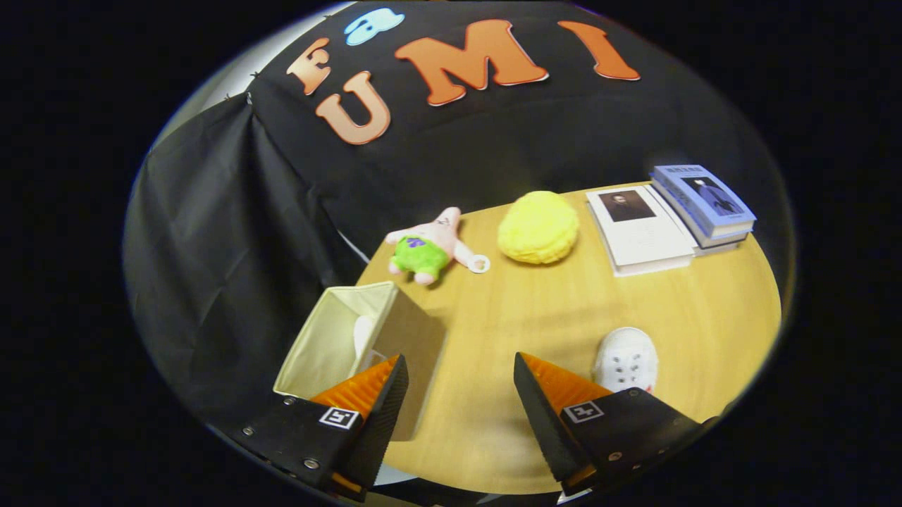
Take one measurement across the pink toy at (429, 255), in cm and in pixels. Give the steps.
True size ≈ 18.1 cm
Opposite edges: (391, 272), (461, 242)
Size in the image = √((461 - 391)² + (272 - 242)²) = 76 px
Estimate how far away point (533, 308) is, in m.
0.371
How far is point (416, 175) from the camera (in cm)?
76.0
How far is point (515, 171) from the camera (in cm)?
65.4
